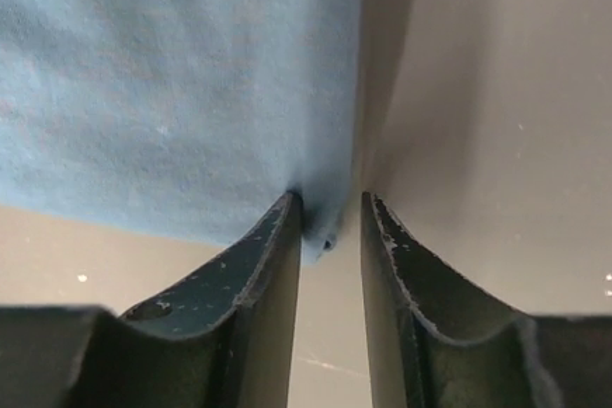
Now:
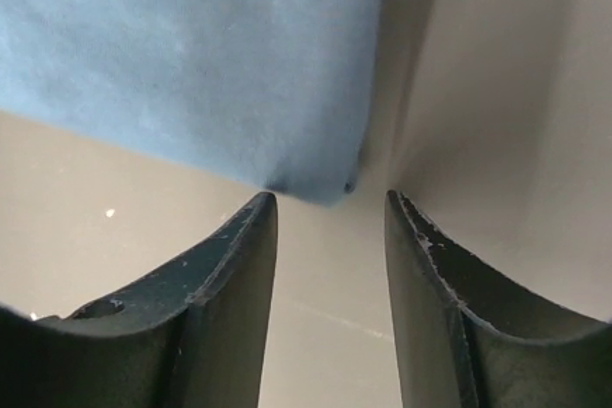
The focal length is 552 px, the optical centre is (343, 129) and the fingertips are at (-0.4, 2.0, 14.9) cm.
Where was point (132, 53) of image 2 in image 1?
[116, 140]
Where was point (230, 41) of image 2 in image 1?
[215, 122]
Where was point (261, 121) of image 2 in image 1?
[255, 184]
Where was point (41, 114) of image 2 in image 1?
[18, 200]
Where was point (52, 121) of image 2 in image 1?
[30, 206]
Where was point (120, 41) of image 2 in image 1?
[102, 130]
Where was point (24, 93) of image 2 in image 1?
out of view
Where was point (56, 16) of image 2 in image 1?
[33, 110]
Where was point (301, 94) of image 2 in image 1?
[289, 162]
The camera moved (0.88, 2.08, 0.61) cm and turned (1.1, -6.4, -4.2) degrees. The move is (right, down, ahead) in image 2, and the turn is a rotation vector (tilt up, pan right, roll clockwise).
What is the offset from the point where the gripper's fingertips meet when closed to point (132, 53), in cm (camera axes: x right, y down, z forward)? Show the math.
Match in image 1: (116, 140)
Lens distortion: small
Corrected for the turn = (116, 140) rotated by (-1.1, 6.4, 4.2) degrees = (185, 136)
Disparity in y = 136 - 53 = 83 px
Pixels from centre = 136 - 129 = 7 px
Depth = (focal length · move down - pixels from centre · move ahead) / disparity = (552 · 2.08 - 7 · 0.61) / 83 = (1148.16 - 4.27) / 83 = 1143.89 / 83 = 13.8 cm
Right of the camera = (x - centre x) · depth / focal length = (132 - 343) · 13.8 / 552 = -5.3 cm
Down from the camera = (y - centre y) · depth / focal length = (53 - 129) · 13.8 / 552 = -1.9 cm
From the fingertips = (right, down, depth) - fingertips = (-5.3, -1.9, 13.8) - (-0.4, 2.0, 14.9) = (-4.9, -3.9, -1.1) cm
Between the fingers? no
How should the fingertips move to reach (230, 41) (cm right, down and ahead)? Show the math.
Match in image 1: (215, 122)
Lens distortion: small
Corrected for the turn = (215, 122) rotated by (-1.1, 6.4, 4.2) degrees = (279, 126)
Disparity in y = 126 - 41 = 85 px
Pixels from centre = 126 - 129 = -3 px
Depth = (focal length · move down - pixels from centre · move ahead) / disparity = (552 · 2.08 - (-3) · 0.61) / 85 = (1148.16 - (-1.83)) / 85 = 1149.99 / 85 = 13.5 cm
Right of the camera = (x - centre x) · depth / focal length = (230 - 343) · 13.5 / 552 = -2.8 cm
Down from the camera = (y - centre y) · depth / focal length = (41 - 129) · 13.5 / 552 = -2.2 cm
From the fingertips = (right, down, depth) - fingertips = (-2.8, -2.2, 13.5) - (-0.4, 2.0, 14.9) = (-2.4, -4.2, -1.4) cm
Between the fingers? no
